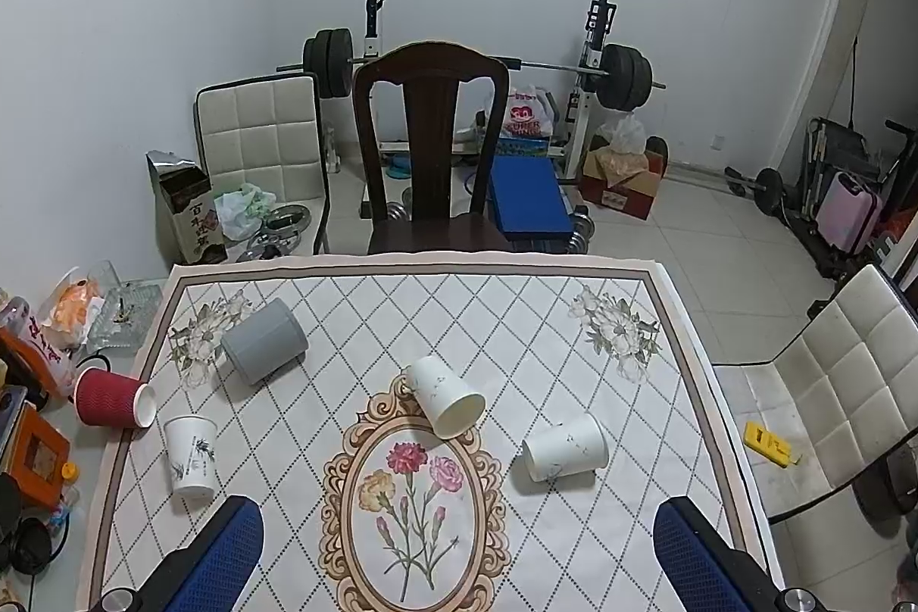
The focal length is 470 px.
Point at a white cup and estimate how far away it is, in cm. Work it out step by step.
Pixel: (447, 400)
Edge pixels: (427, 356), (467, 429)
Span in pixels = sqrt((467 - 427)^2 + (429 - 356)^2) = 83 px
Actual span: about 10.4 cm
Depth = focal length * actual span / span in pixels = 470 * 10.4 / 83 = 58.9 cm
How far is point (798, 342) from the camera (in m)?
0.984
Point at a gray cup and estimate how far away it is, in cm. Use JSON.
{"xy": [270, 338], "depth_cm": 58.3}
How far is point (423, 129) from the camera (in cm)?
119.1
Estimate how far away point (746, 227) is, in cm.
229.0
